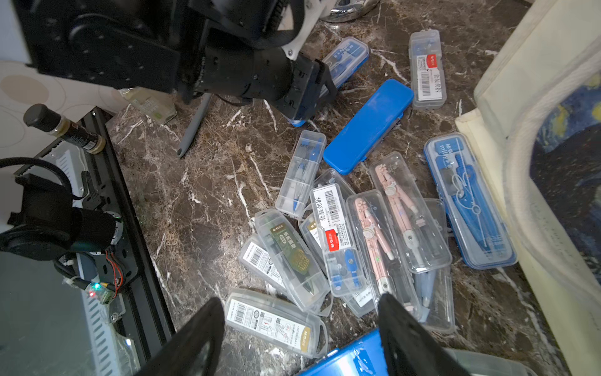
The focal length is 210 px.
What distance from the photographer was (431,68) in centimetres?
31.3

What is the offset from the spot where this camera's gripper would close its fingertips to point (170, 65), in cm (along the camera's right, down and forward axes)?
(-9.3, -13.1, 5.4)

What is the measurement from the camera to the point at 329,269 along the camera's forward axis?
251 millimetres

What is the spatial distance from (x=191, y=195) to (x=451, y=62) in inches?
18.51

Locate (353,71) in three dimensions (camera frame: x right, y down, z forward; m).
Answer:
(0.085, -0.169, 0.332)

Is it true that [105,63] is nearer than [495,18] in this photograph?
Yes

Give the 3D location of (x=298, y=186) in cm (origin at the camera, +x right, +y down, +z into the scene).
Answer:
(-0.1, 0.0, 31.1)

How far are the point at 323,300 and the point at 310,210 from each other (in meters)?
0.11

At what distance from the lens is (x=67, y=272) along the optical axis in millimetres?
345

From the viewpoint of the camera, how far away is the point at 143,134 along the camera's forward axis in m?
0.44

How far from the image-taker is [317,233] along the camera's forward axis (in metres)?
0.28

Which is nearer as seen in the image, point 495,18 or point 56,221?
point 56,221

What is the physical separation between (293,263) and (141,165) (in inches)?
14.30

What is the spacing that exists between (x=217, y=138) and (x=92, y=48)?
267mm

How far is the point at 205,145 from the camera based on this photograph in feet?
1.28

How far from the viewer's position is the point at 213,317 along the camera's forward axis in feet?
0.28

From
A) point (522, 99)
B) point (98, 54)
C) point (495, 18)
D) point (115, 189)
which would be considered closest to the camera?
point (98, 54)

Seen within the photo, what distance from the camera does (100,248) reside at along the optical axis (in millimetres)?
345

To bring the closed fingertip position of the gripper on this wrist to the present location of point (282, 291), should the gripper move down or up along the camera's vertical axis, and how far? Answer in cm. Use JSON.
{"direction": "down", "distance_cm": 7.6}

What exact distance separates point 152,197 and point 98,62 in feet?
1.01

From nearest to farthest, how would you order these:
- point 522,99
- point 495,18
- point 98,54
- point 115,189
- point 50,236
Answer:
point 98,54
point 522,99
point 50,236
point 495,18
point 115,189

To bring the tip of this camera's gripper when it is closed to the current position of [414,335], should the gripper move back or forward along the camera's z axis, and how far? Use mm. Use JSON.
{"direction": "back", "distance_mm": 27}

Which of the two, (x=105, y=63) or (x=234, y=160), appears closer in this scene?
(x=105, y=63)

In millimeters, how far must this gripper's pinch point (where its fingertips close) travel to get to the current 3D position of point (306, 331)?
189

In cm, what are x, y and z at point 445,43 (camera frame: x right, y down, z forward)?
(23.7, -21.6, 33.9)

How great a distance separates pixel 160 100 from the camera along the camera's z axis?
0.39 metres
